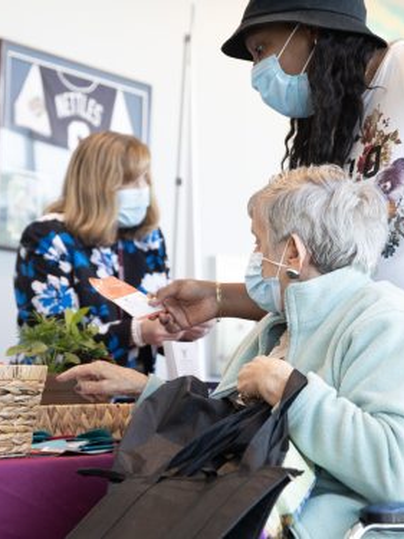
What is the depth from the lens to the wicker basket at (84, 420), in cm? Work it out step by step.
Edge pixels: (36, 421), (128, 420)
Physical size across the view ≈ 18.6 cm
Apparent size = sqrt((128 - 36)^2 + (421 - 420)^2) = 92 px
Focal length ≈ 1200 px
Distance = focal length * physical size / apparent size = 1200 * 18.6 / 92 = 242.6 cm
